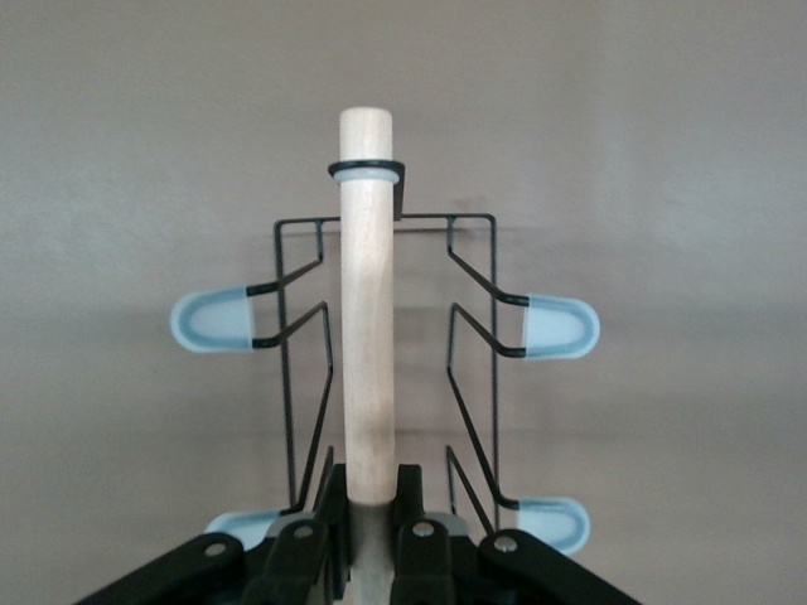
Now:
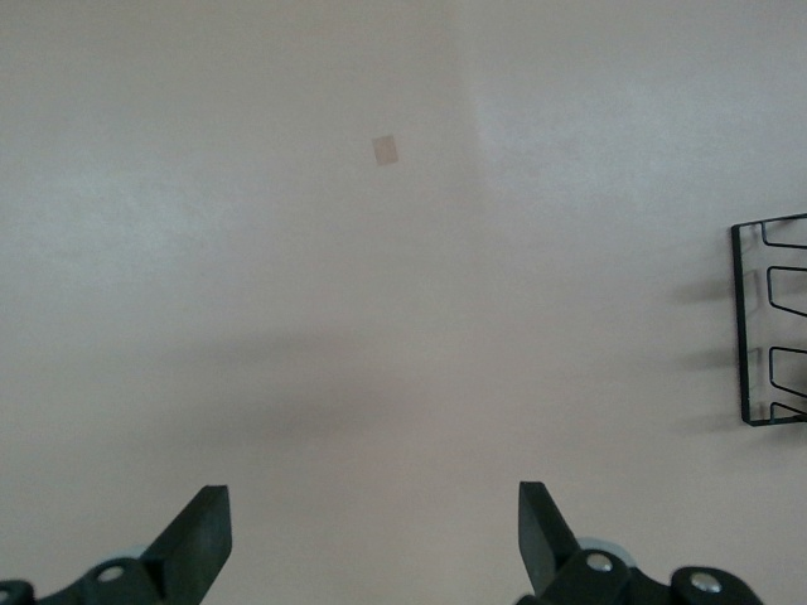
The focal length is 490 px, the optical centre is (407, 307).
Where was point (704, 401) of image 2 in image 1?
out of view
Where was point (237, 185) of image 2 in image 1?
[227, 242]
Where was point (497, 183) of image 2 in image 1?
[634, 293]
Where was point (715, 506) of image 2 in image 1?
out of view
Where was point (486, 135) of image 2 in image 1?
[627, 218]
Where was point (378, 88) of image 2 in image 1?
[471, 124]
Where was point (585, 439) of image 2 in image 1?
out of view
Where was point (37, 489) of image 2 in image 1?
out of view
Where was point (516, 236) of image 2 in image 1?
[652, 376]
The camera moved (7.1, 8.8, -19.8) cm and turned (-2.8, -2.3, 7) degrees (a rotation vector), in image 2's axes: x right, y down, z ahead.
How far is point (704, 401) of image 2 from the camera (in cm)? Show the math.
In image 1: out of view, so can't triangulate
Depth ≈ 54.9 cm
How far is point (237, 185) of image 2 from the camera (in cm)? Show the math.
In image 1: (227, 242)
Lens distortion: small
With the camera's turn undone = (227, 242) rotated by (2.8, 2.3, -7) degrees = (240, 240)
Disparity in y = 240 - 185 = 55 px
Pixels from centre = 240 - 307 = -67 px
Depth = (focal length · move down - pixels from centre · move ahead) / disparity = (490 · 8.8 - (-67) · (-19.8)) / 55 = (4312 - 1326.6) / 55 = 2985.4 / 55 = 54.3 cm
